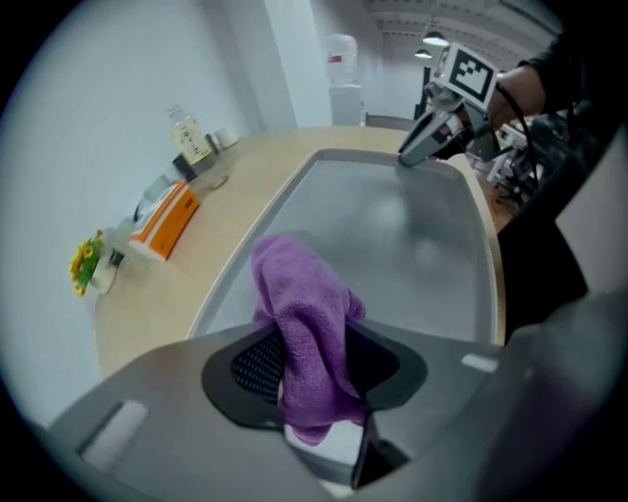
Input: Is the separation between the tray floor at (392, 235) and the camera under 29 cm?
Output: yes
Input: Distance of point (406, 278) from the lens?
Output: 12.0 cm
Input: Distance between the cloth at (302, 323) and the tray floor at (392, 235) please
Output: 12.6 cm
